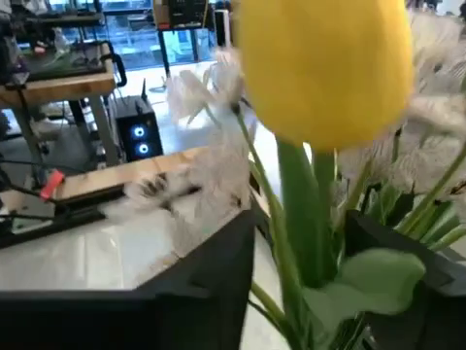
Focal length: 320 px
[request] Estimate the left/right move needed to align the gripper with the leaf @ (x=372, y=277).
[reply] Right by 1.5 centimetres.
